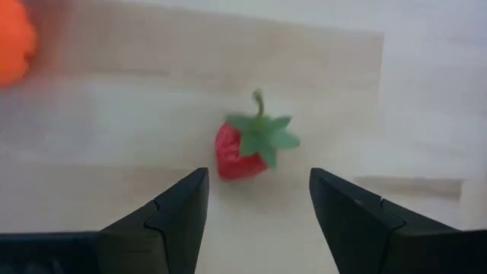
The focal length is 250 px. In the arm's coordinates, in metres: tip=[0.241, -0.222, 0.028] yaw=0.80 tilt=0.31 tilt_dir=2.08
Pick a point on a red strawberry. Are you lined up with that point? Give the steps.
Red strawberry: at (247, 148)
Where the gripper would land: (261, 171)
Offset right in the image ≈ -0.008 m
Offset up in the image ≈ 0.012 m
Image right, in the arm's axes = (cos(yaw), sin(yaw)) = (cos(0.80), sin(0.80)) = (0.697, 0.717)
Image up, in the arm's axes = (-sin(yaw), cos(yaw)) = (-0.717, 0.697)
Move = offset right × image right + offset up × image up = -0.008 × (0.697, 0.717) + 0.012 × (-0.717, 0.697) = (-0.014, 0.003) m
Target = tip + move = (0.241, -0.222) + (-0.014, 0.003) = (0.227, -0.219) m
Length of the move = √((-0.014)² + 0.003²) = 0.014 m
Lined up (within 0.02 m)? 0.014 < 0.02, so yes
